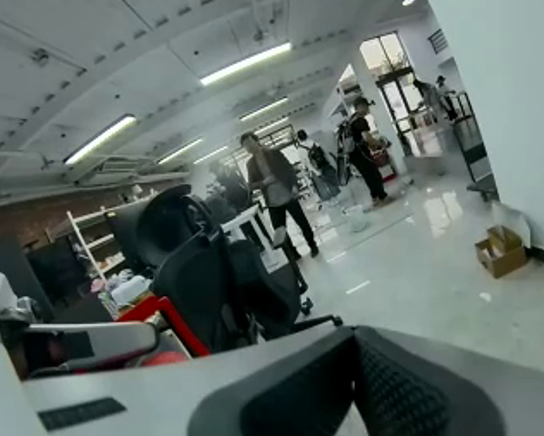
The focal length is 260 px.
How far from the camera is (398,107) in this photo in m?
4.737

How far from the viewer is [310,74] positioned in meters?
4.917

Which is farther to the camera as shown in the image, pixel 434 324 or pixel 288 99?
pixel 288 99

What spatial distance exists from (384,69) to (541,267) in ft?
16.722

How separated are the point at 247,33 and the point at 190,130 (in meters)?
2.719

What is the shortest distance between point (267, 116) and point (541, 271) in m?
5.166

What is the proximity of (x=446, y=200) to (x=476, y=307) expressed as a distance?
1.763 m

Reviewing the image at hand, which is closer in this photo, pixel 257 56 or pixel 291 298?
pixel 291 298

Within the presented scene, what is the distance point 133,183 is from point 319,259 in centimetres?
439.2

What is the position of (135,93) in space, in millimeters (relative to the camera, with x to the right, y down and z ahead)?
(-1963, -1646, 3444)

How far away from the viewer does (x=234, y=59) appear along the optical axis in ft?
11.972

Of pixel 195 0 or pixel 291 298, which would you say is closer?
pixel 291 298

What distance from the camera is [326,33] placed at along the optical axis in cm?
375.8

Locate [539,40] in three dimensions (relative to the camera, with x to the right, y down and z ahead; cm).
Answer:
(96.4, -70.8, 52.5)

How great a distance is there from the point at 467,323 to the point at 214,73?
3474 millimetres

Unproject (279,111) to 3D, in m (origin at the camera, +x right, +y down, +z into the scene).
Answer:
(0.087, -2.169, 5.180)

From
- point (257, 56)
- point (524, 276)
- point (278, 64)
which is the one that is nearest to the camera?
point (524, 276)

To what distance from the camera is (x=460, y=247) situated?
1.616 metres

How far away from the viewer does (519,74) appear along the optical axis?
0.702 m

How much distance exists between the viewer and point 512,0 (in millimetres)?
549

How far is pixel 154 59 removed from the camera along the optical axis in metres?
2.874

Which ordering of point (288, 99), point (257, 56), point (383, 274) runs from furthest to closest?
point (288, 99)
point (257, 56)
point (383, 274)

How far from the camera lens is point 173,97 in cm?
410.2
